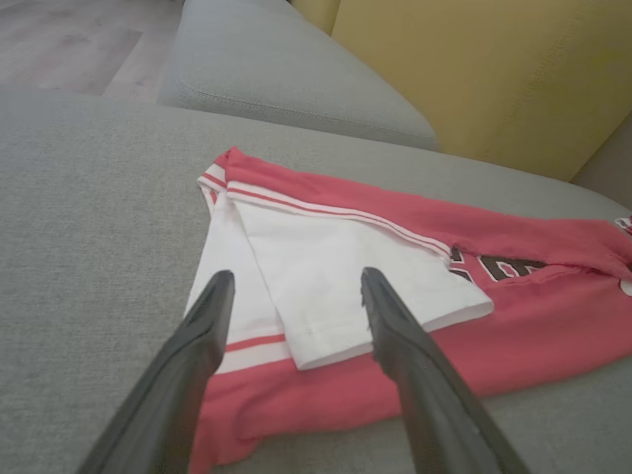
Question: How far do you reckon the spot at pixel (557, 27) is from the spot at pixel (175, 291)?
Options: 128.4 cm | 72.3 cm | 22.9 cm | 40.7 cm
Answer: 72.3 cm

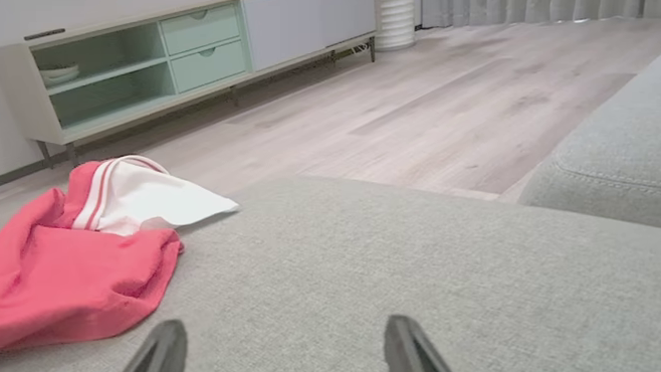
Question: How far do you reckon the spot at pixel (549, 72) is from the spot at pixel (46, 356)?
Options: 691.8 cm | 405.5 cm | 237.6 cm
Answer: 237.6 cm

